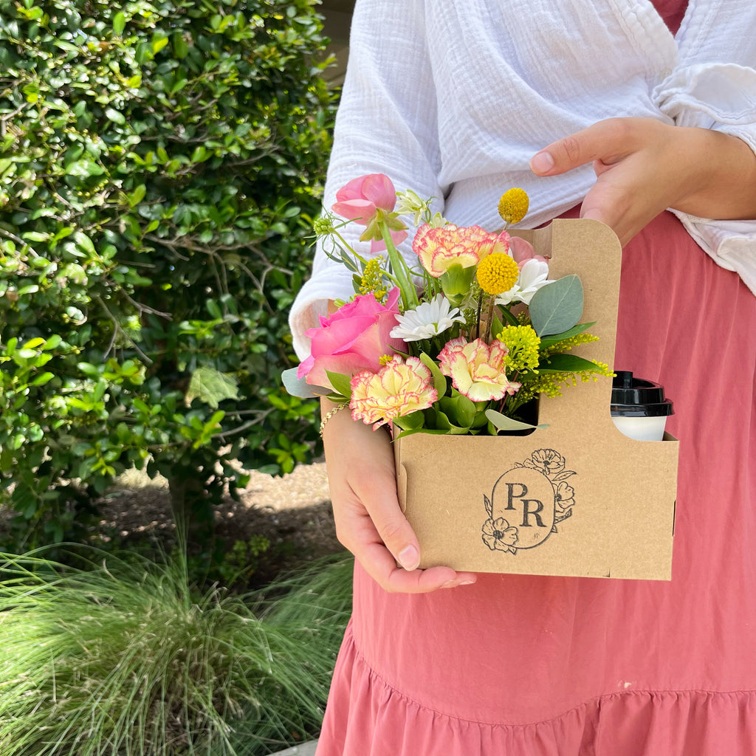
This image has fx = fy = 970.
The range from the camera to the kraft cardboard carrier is 74.0 centimetres.
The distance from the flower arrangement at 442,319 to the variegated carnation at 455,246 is 5.4 centimetres.
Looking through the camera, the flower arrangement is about 70.8 centimetres away.
